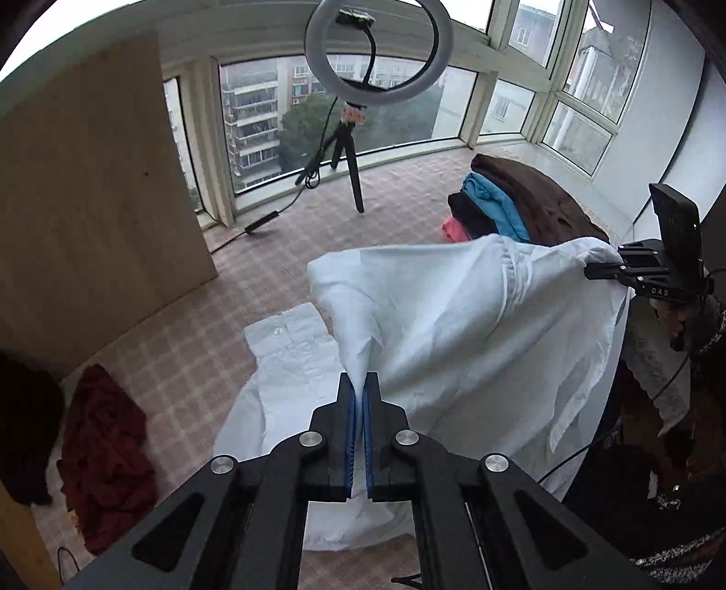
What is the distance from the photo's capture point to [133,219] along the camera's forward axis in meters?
0.29

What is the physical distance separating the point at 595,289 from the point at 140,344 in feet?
1.80

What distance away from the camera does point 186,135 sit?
1.218 feet

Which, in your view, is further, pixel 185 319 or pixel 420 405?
pixel 185 319

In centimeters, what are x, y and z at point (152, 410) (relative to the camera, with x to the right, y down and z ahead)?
(-27.8, 15.0, 27.9)

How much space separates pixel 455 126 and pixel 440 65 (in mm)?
577

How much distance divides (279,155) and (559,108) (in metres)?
1.56

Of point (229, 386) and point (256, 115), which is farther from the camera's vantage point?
point (256, 115)

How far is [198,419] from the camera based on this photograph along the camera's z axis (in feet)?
0.94

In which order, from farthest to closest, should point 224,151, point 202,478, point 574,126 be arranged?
1. point 574,126
2. point 224,151
3. point 202,478

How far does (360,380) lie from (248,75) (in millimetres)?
538

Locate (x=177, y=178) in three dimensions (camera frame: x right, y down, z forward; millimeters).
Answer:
(-254, -162, 309)

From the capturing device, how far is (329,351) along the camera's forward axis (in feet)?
1.22

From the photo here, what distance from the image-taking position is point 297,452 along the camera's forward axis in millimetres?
66

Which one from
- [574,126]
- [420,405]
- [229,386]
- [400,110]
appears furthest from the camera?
[574,126]

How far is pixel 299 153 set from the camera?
57.8cm

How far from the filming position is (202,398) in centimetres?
30.6

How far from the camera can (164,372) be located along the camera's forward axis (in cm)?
31.6

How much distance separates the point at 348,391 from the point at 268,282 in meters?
0.36

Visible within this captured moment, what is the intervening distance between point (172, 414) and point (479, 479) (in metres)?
0.37

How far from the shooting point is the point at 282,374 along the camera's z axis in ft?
1.10

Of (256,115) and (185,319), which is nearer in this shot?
(185,319)

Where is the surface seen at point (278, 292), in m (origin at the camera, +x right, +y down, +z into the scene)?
(-0.130, -0.005, 0.424)
